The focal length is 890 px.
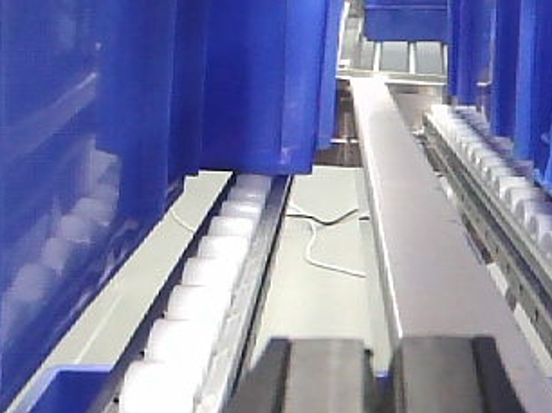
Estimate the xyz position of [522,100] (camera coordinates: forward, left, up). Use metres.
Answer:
(0.535, -0.152, 0.065)

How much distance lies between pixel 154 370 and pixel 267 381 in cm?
24.3

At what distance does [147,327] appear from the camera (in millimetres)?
375

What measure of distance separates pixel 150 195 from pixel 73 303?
108mm

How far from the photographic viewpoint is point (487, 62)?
0.61 metres

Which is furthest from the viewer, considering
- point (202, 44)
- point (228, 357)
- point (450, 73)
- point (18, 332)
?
point (450, 73)

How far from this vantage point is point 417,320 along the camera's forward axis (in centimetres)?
35.1

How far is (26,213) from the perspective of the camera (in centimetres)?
25.6

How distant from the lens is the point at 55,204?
0.28 meters

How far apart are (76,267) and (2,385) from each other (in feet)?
0.25

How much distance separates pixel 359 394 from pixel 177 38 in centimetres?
39.3

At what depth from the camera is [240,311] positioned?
40.2 centimetres

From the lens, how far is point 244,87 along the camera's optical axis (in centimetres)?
55.6

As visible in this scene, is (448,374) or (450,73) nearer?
(448,374)

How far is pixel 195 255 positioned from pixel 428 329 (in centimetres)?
14.8

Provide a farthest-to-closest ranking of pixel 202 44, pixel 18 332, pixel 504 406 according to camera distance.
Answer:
1. pixel 202 44
2. pixel 18 332
3. pixel 504 406

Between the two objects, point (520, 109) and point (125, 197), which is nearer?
point (125, 197)

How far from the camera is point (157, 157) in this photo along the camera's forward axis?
0.42m

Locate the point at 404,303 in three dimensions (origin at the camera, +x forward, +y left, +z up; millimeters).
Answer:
(363, -53, -40)

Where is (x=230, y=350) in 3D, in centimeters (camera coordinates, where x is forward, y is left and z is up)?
(36.3, 1.8, -5.7)

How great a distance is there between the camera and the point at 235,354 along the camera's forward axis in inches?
14.29

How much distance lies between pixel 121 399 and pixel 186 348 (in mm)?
42

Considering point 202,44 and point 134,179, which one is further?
point 202,44
